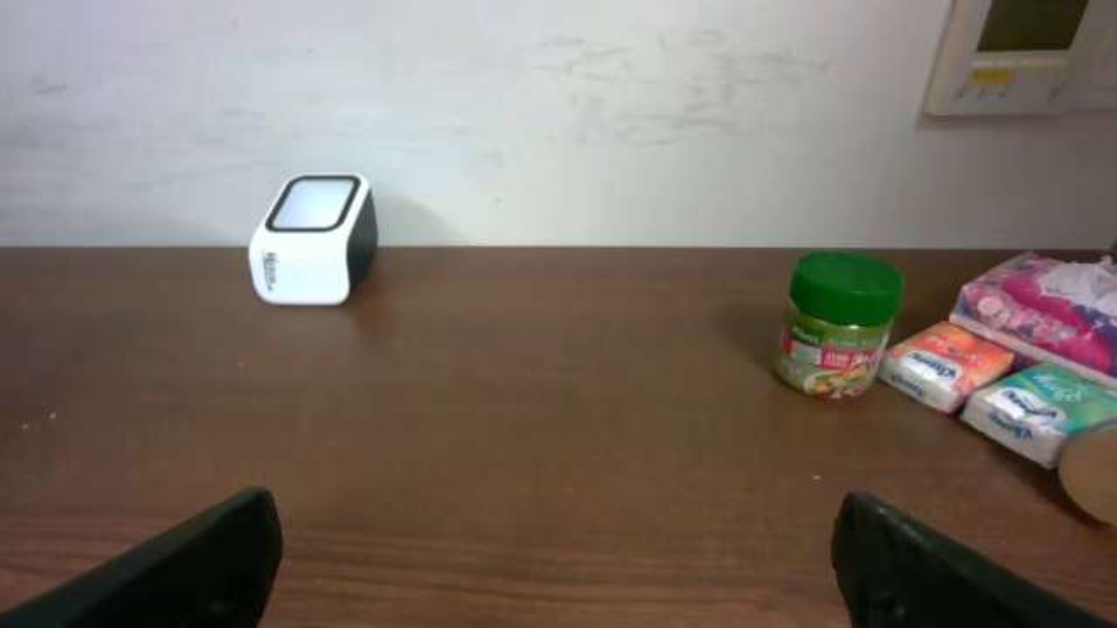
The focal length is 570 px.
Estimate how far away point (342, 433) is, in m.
0.365
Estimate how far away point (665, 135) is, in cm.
56.5
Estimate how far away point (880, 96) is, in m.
0.540
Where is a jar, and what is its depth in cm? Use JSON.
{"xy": [847, 286], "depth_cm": 35.0}
